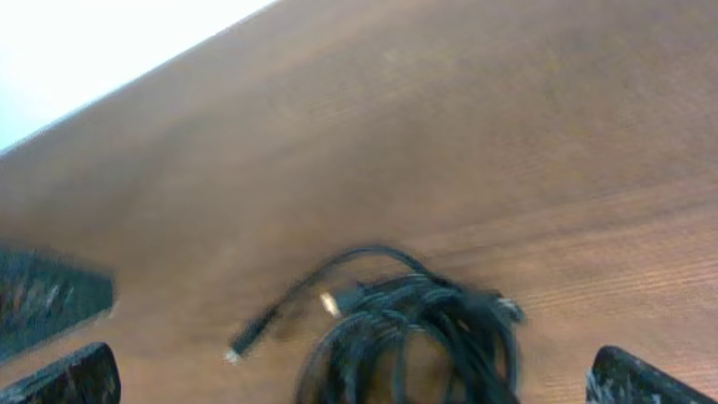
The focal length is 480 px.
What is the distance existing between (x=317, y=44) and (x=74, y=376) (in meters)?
0.461

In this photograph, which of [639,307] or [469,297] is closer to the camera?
[639,307]

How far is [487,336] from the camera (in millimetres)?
263

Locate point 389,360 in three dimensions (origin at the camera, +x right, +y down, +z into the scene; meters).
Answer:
(0.018, 0.096, 0.289)

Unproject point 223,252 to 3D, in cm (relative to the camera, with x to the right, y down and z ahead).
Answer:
(-11.8, 4.4, 41.2)

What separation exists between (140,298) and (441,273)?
292 mm

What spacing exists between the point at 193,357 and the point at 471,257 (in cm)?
22.8

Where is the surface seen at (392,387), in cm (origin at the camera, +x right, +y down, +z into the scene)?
(2.0, 10.9, 28.0)

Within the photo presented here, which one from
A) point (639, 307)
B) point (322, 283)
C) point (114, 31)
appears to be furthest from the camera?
point (114, 31)

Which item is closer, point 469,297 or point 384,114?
point 469,297

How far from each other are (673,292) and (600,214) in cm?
5.5

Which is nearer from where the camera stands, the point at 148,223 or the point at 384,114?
the point at 384,114

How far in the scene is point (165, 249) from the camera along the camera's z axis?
1.496 feet

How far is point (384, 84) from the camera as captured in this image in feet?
1.363

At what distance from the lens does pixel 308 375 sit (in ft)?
1.022

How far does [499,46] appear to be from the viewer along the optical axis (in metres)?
0.372

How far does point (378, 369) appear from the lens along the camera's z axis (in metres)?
0.290

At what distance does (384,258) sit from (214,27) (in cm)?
44.7

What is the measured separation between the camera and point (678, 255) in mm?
241

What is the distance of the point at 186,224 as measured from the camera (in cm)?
46.0

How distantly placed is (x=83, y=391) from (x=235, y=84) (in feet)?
1.630

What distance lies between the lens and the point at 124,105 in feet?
2.197

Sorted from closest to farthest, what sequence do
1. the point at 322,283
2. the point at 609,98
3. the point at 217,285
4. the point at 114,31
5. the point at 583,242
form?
1. the point at 583,242
2. the point at 609,98
3. the point at 322,283
4. the point at 217,285
5. the point at 114,31
